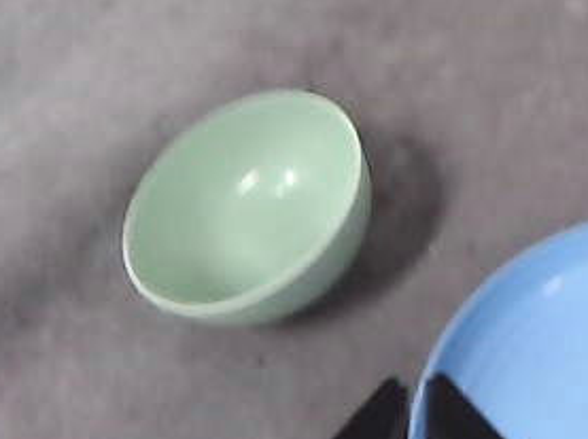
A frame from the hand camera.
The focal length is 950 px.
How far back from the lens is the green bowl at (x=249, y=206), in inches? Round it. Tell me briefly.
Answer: The green bowl at (x=249, y=206) is at a depth of 22 in.
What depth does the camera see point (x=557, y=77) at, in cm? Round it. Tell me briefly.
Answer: In this image, the depth of point (x=557, y=77) is roughly 50 cm.
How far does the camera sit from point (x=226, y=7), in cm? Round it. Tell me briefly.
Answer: The distance between the lens and point (x=226, y=7) is 68 cm.
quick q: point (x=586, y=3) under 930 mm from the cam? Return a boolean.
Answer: true
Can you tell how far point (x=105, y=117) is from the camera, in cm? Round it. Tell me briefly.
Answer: The distance between the lens and point (x=105, y=117) is 67 cm.
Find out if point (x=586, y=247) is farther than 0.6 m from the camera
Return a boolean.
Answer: false
